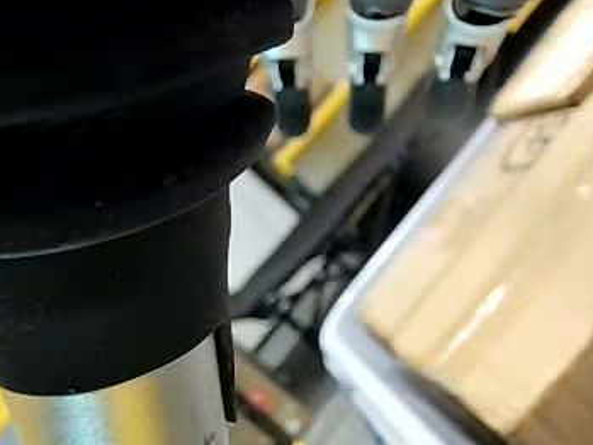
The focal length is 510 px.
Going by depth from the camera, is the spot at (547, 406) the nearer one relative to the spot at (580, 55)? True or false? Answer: True
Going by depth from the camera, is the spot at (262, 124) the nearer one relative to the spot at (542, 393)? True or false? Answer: True
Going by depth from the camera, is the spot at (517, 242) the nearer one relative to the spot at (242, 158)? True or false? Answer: False
